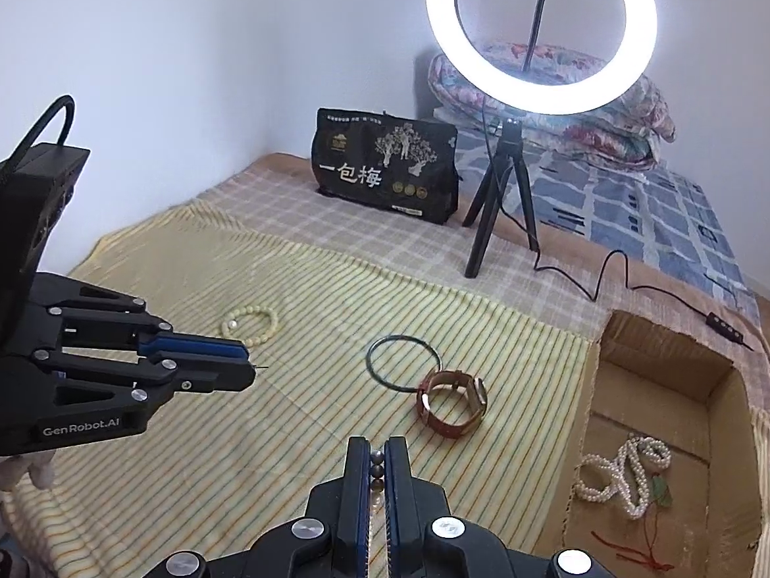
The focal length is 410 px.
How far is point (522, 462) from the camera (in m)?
0.294
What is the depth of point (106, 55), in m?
0.358
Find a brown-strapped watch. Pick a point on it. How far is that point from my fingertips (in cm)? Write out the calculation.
Where the fingertips would meet: pixel (379, 456), depth: about 12.9 cm
Brown-strapped watch: pixel (451, 380), depth: about 34.2 cm
Forward = object depth - fingertip depth = 34.2 - 12.9 = 21.3 cm
Right of the fingertips: about 6.4 cm
Down from the fingertips: about -0.6 cm
Total distance = sqrt(forward^2 + right^2 + down^2) = sqrt(21.3^2 + 6.4^2 + (-0.6)^2) = 22.2 cm
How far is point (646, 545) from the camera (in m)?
0.228
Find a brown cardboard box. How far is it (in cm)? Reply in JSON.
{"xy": [653, 380], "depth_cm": 34.7}
